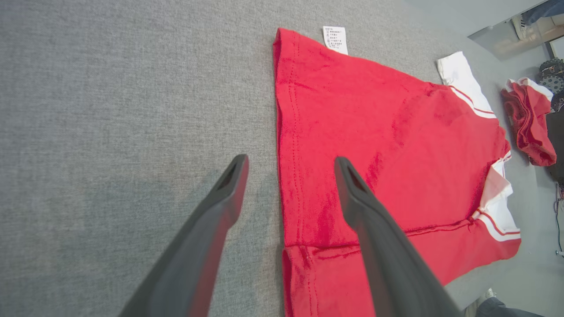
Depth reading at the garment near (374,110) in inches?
8.4
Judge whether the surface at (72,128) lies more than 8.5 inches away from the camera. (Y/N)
N
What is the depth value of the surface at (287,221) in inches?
6.2
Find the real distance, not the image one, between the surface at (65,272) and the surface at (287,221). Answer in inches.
5.1
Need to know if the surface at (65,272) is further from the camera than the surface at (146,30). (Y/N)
N
